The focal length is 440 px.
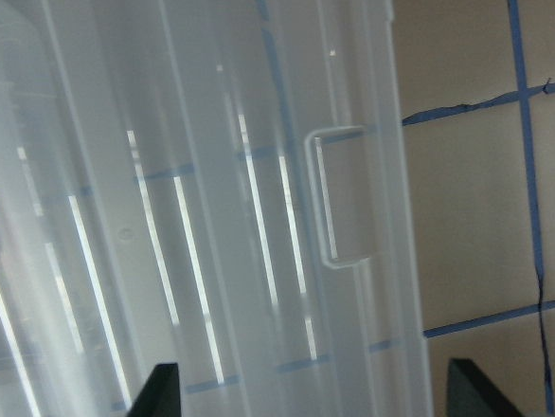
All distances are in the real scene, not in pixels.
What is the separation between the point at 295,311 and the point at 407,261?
0.433ft

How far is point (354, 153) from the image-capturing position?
0.443m

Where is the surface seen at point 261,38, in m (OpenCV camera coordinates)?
(-0.015, -0.161, 0.415)

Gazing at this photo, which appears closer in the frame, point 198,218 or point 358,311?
point 198,218

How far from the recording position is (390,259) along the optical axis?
0.468 metres

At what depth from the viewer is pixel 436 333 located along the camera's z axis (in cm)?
48.9

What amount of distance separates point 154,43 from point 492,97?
1.101ft

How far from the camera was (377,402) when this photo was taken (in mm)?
503

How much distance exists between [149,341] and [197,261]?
10.4 cm

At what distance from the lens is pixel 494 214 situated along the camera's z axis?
0.465m

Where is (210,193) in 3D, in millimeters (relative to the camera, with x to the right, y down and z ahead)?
(-67, -15, 443)

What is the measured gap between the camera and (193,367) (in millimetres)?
480

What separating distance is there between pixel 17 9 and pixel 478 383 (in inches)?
18.06

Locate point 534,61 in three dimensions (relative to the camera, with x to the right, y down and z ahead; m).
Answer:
(0.257, -0.148, 0.434)

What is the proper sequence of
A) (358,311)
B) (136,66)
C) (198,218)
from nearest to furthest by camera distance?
(136,66) → (198,218) → (358,311)

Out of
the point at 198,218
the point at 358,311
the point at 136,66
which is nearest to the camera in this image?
the point at 136,66

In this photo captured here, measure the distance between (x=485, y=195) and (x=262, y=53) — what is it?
27.3cm

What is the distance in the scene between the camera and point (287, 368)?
0.487 m

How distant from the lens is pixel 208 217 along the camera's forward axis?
0.447 metres

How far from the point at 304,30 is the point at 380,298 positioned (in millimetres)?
287

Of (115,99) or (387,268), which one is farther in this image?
(387,268)

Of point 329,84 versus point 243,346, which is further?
point 243,346

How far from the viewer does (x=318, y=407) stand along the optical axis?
0.500 metres
